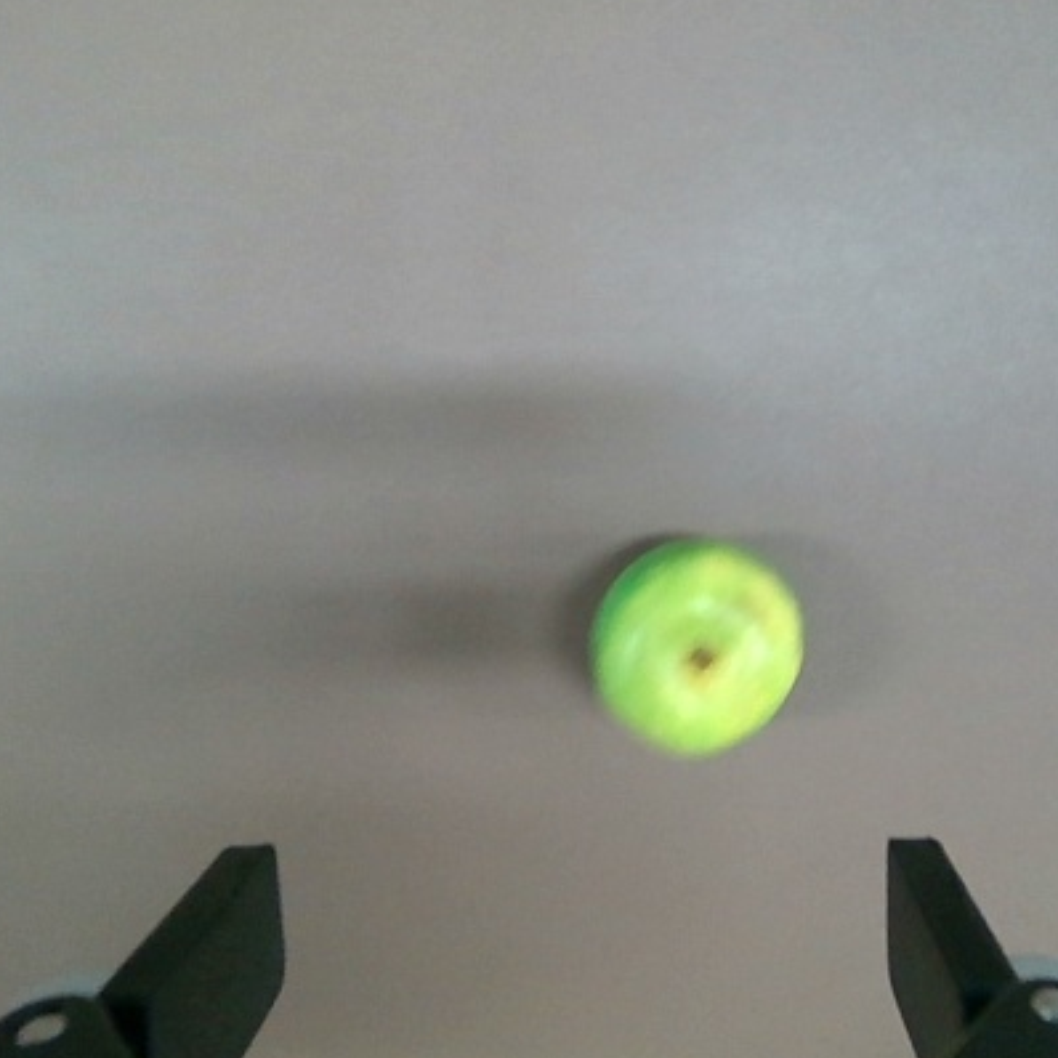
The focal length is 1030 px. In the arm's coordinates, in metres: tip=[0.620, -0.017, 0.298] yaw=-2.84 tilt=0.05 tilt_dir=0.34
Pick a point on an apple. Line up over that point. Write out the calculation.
Apple: at (695, 626)
Going straight down, the gripper lands at: (652, 568)
Offset right in the image ≈ 0.016 m
Offset up in the image ≈ -0.019 m
Image right, in the arm's axes = (cos(yaw), sin(yaw)) = (cos(-2.84), sin(-2.84)) = (-0.955, -0.297)
Image up, in the arm's axes = (-sin(yaw), cos(yaw)) = (0.297, -0.955)
Move = offset right × image right + offset up × image up = 0.016 × (-0.955, -0.297) + (-0.019) × (0.297, -0.955) = (-0.021, 0.013) m
Goal = tip + move = (0.620, -0.017) + (-0.021, 0.013) = (0.599, -0.004) m
Distance to move = √((-0.021)² + 0.013²) = 0.025 m
Already lined up (within 0.02 m)? 0.025 ≥ 0.02, so no
